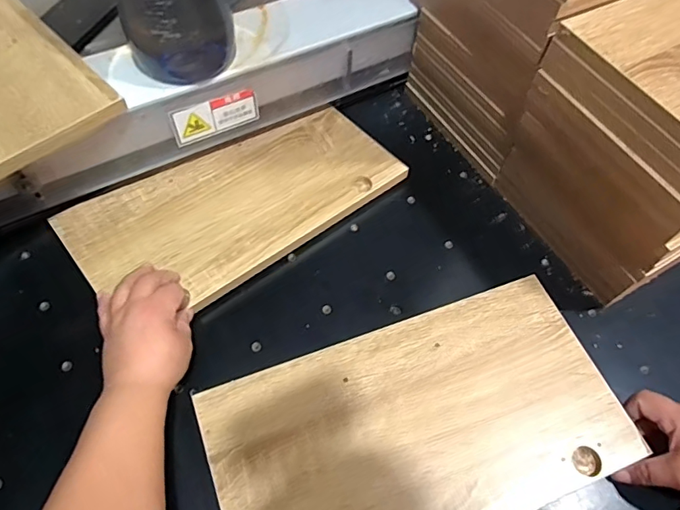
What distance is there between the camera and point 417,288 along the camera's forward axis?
53.0 centimetres

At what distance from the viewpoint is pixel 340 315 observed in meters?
0.51

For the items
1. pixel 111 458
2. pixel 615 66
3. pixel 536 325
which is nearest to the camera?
pixel 111 458

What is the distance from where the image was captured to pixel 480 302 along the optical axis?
489 millimetres

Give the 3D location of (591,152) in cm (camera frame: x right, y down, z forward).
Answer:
(23.7, -9.5, 45.8)

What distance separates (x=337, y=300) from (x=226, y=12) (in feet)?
1.03

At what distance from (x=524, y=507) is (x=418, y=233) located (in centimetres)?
30.5

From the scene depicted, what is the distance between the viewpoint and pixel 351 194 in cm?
57.0

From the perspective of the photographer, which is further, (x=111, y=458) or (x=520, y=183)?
(x=520, y=183)

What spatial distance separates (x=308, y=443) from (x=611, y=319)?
35.4 cm

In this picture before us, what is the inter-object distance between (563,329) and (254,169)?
15.17 inches

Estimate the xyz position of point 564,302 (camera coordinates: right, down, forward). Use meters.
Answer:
(0.249, 0.054, 0.526)

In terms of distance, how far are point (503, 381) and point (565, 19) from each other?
32.9 centimetres

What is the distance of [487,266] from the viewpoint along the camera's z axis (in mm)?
549

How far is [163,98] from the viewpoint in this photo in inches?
20.35

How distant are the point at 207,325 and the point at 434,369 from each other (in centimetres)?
23.5

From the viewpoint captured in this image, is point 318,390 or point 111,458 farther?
point 318,390

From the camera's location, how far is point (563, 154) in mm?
491

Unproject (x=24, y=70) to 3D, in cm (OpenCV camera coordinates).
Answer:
(-30.4, -17.6, 48.8)

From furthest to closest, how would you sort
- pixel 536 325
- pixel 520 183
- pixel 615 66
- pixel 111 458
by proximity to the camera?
pixel 520 183 > pixel 536 325 > pixel 615 66 > pixel 111 458

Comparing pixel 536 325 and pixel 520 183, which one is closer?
pixel 536 325

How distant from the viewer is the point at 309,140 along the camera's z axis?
0.61m

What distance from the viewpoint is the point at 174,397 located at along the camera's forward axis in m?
0.45
